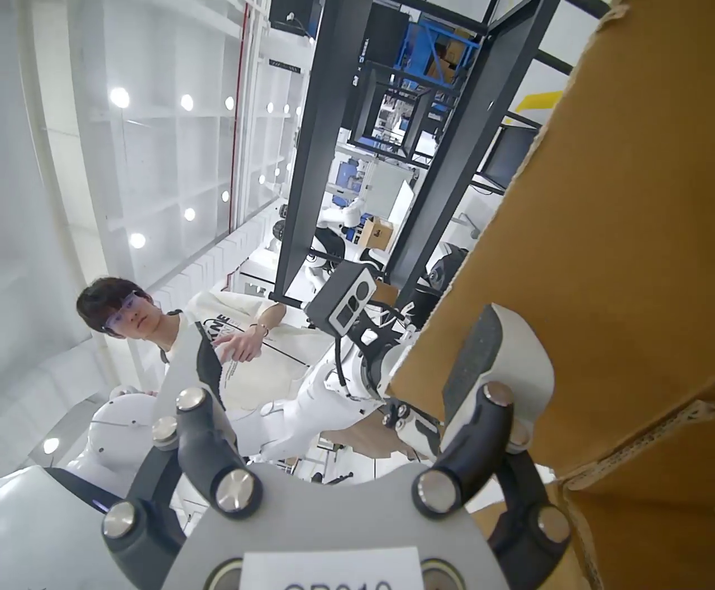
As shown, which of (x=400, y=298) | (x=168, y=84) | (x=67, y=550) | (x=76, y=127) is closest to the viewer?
(x=67, y=550)

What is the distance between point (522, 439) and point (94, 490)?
1.670 ft

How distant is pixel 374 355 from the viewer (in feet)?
0.95

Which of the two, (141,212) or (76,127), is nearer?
(76,127)

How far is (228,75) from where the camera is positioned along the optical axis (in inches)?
171.47

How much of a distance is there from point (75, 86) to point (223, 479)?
4432 millimetres

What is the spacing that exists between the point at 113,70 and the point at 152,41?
2.378ft

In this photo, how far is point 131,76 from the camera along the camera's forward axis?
311.6cm

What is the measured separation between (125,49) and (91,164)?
1486 millimetres

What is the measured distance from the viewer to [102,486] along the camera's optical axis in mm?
351

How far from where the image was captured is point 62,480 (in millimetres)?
317

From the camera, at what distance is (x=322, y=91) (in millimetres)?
497

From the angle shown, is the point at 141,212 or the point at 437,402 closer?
the point at 437,402

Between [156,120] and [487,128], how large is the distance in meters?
5.05

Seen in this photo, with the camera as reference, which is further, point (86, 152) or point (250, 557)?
point (86, 152)

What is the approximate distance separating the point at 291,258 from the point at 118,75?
14.452ft

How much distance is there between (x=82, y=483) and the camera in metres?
0.34

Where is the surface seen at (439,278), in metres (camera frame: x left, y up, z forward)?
(-0.516, 0.112, 1.493)

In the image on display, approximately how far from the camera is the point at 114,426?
1.276 ft

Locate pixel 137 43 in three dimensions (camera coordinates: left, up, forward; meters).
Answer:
(2.616, 3.247, 2.976)

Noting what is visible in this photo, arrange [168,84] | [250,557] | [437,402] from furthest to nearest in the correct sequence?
[168,84] > [437,402] > [250,557]

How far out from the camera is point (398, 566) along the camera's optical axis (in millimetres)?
48

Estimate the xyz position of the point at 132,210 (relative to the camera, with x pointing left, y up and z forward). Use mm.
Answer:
(3267, 1379, 3963)
